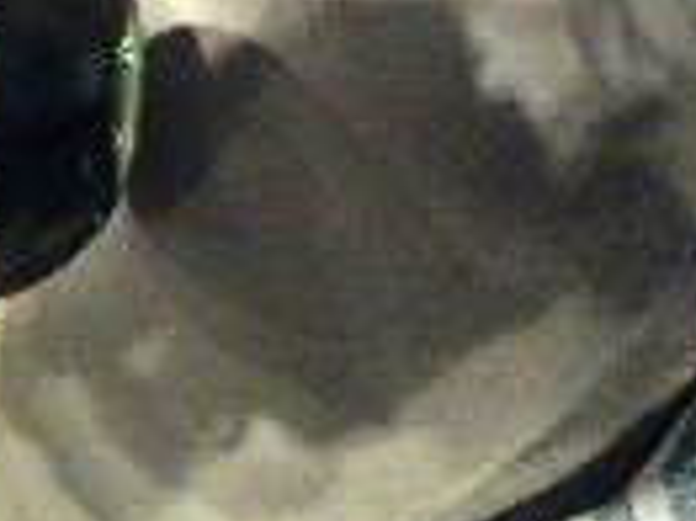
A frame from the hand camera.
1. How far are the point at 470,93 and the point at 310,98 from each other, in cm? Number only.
3.2
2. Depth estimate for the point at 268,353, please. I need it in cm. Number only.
8.6
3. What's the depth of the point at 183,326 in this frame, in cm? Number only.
9.0
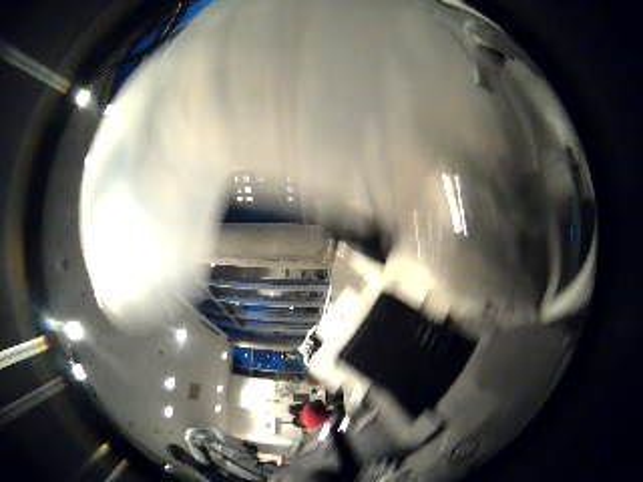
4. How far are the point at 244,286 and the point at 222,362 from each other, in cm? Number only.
442.7
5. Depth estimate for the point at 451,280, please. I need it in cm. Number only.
15.5
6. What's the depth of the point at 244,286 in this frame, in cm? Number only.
338.0
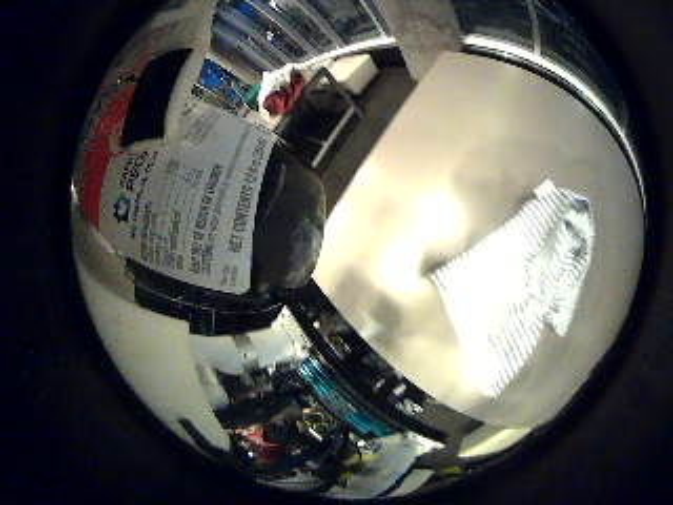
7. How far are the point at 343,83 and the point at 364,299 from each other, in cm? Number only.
177.7
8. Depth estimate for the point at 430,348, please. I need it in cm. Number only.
23.5
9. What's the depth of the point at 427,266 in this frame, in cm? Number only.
29.2
